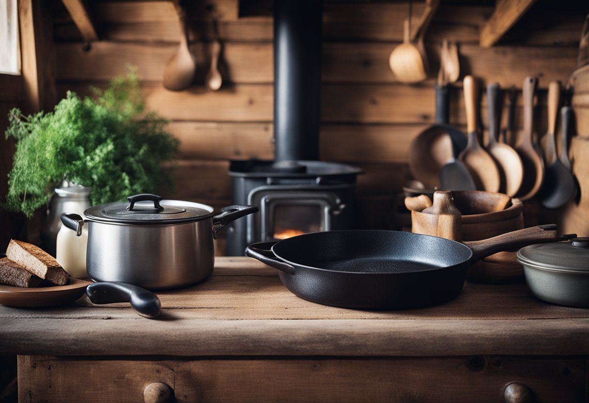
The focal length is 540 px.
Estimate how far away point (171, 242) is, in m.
1.044
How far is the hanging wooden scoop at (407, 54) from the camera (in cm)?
243.9
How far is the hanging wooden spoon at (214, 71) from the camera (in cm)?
249.2
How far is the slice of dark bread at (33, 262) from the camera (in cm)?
102.1
